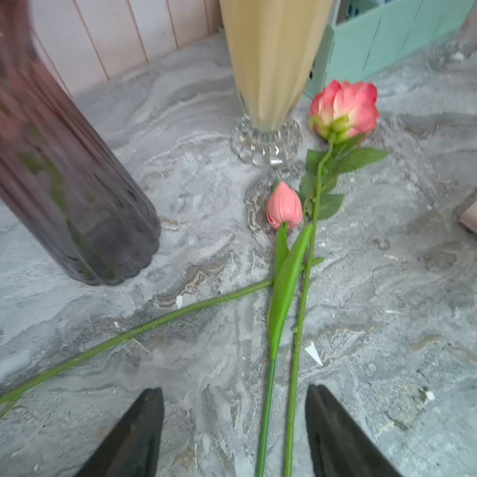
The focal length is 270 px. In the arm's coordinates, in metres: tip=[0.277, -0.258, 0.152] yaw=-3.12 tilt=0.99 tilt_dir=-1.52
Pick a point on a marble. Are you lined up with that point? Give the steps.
Marble: at (427, 320)
Spot straight below the gripper: (243, 402)
Error right in the image ≈ 0.169 m
Error up in the image ≈ 0.059 m
Image right, in the arm's axes = (cos(yaw), sin(yaw)) = (cos(-3.12), sin(-3.12)) = (-1.000, -0.022)
Image up, in the arm's axes = (-sin(yaw), cos(yaw)) = (0.022, -1.000)
Move = error right · image right + error up · image up = 0.169 · (-1.000, -0.022) + 0.059 · (0.022, -1.000) = (-0.168, -0.063) m
Target = tip + move = (0.277, -0.258) + (-0.168, -0.063) = (0.109, -0.321) m
Distance to move = √((-0.168)² + (-0.063)²) = 0.179 m
Lined up (within 0.02 m)? 0.179 ≥ 0.02, so no
